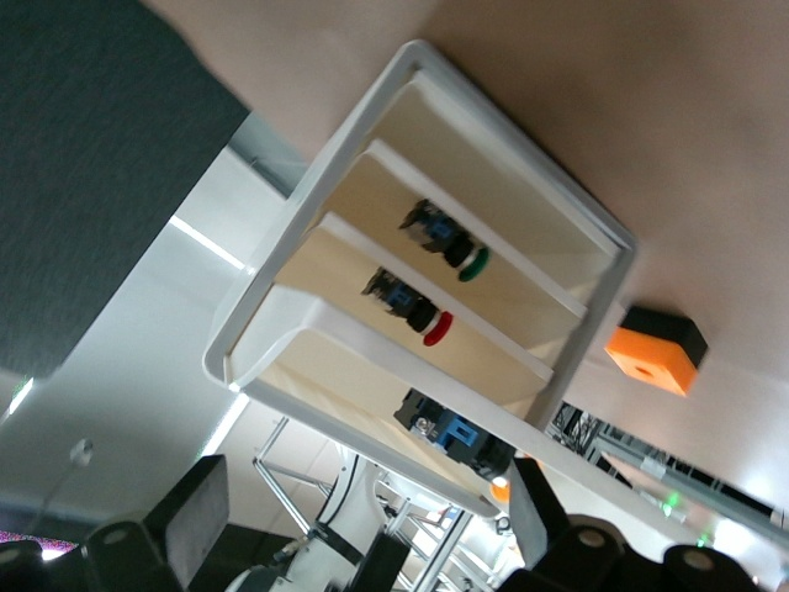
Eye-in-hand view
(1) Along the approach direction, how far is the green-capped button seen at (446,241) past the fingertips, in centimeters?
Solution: Approx. 25.2 centimeters.
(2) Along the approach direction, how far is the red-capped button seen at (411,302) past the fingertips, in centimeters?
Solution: Approx. 24.3 centimeters.
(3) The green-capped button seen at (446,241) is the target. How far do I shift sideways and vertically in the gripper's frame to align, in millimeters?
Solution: Right: 51 millimeters; up: 92 millimeters.
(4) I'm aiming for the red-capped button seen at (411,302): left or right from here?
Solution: Right.
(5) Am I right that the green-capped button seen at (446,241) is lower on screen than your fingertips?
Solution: No.
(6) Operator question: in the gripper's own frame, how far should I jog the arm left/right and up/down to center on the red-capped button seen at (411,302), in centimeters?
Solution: Right: 2.1 centimeters; up: 4.0 centimeters.
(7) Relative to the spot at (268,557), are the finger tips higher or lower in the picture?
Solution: Higher.
